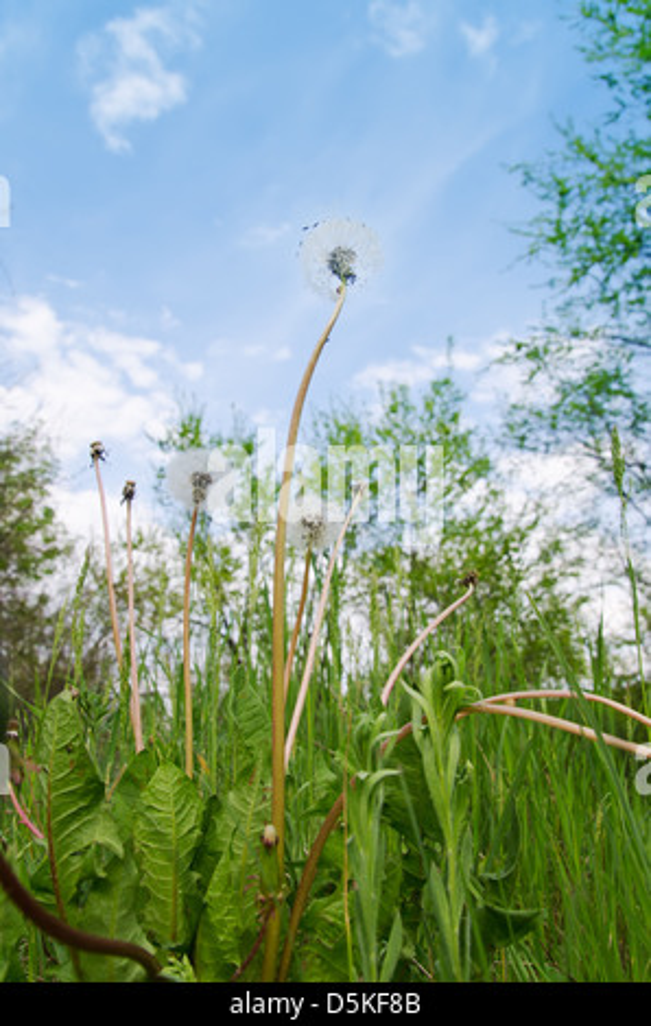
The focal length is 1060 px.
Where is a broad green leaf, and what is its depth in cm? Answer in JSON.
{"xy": [73, 795], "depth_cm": 60.2}
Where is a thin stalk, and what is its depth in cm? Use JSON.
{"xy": [276, 629], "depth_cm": 55.7}
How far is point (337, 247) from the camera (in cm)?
65.7
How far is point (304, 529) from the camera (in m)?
0.79
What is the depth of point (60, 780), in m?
0.60
